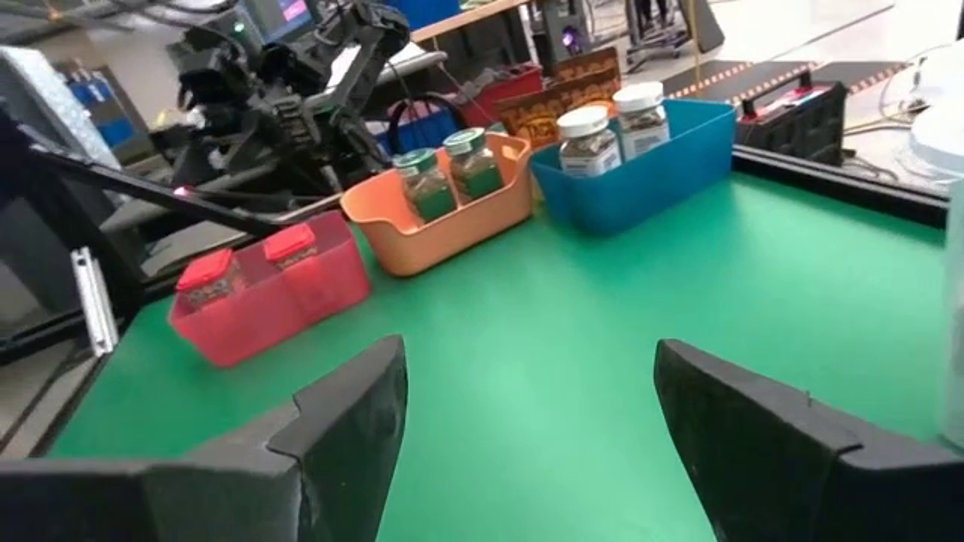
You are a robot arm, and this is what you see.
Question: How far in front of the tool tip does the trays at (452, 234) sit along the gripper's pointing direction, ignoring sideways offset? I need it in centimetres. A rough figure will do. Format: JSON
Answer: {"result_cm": 39}

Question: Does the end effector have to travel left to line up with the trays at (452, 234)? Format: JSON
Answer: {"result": true}

